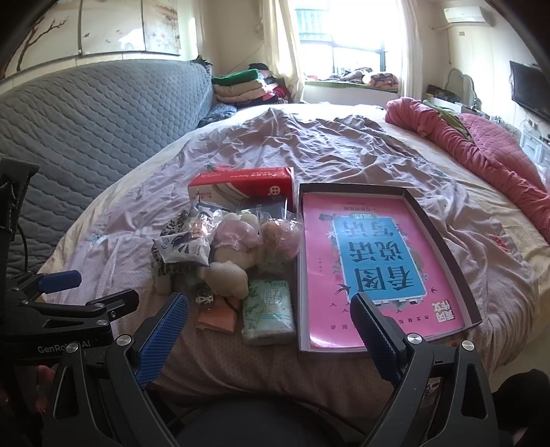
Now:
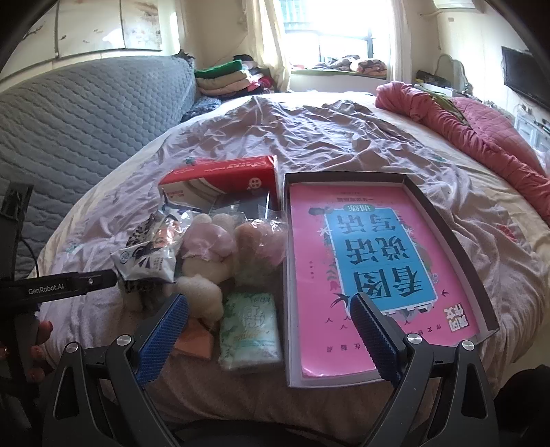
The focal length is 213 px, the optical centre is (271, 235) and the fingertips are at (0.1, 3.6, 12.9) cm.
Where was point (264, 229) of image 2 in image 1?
[285, 227]
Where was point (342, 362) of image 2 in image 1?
[343, 337]
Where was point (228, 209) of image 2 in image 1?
[253, 210]
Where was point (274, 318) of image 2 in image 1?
[289, 299]
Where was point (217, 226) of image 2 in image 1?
[245, 222]
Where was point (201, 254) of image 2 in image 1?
[232, 244]
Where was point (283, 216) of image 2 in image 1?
[299, 218]
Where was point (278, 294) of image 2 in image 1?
[292, 282]
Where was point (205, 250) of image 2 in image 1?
[236, 241]
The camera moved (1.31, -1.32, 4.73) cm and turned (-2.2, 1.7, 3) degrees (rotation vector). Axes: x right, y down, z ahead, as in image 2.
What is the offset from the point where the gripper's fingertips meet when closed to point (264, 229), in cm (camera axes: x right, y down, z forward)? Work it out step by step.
Match in image 1: (285, 227)
Lens distortion: small
Corrected for the turn = (285, 227) rotated by (2.2, -1.7, -3) degrees = (278, 218)
Parallax in x = 278 − 264 = 14 px
Pixels from centre = 278 − 271 = 7 px
Depth = (focal length × move right − pixels from centre × move ahead) ÷ parallax = (213 × 1.31 − 7 × 4.73) ÷ 14 = (279.03 − 33.11) ÷ 14 = 245.92 ÷ 14 = 17.6 cm
Right of the camera = (x − centre x) × depth ÷ focal length = (264 − 271) × 17.6 ÷ 213 = -0.6 cm
Down from the camera = (y − centre y) × depth ÷ focal length = (229 − 235) × 17.6 ÷ 213 = -0.5 cm
Offset = (right, down, depth) − fingertips = (-0.6, -0.5, 17.6) − (0.1, 3.6, 12.9) = (-0.7, -4.1, 4.7) cm
Between the fingers? no
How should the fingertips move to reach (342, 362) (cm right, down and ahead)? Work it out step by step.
Match in image 1: (343, 337)
Lens distortion: too large to triangulate
Depth ≈ 15.0 cm
Right of the camera ≈ 6.1 cm
Down from the camera ≈ 10.8 cm
Offset = (right, down, depth) − fingertips = (6.1, 10.8, 15.0) − (0.1, 3.6, 12.9) = (6.0, 7.2, 2.1) cm
Between the fingers? no
